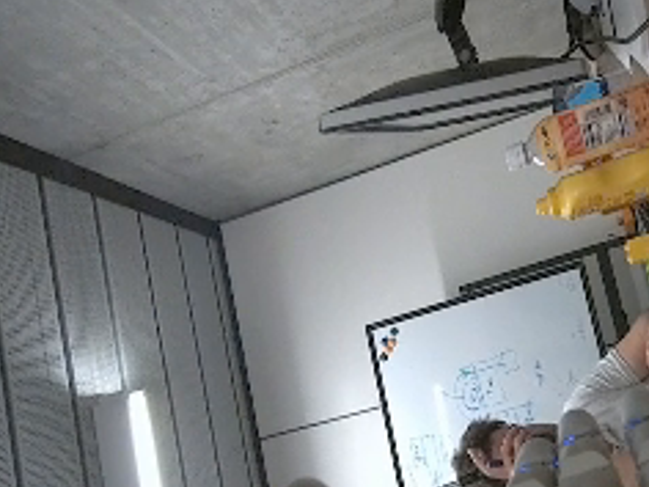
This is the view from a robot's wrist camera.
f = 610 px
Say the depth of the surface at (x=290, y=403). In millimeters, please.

Roughly 2410 millimeters.

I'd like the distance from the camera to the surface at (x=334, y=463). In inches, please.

Roughly 89.5 inches.

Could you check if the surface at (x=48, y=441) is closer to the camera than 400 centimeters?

Yes.

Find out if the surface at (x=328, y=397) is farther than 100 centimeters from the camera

Yes.

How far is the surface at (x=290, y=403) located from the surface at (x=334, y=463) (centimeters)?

Roughly 28.6 centimeters.

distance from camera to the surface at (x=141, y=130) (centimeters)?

Roughly 200.0 centimeters.

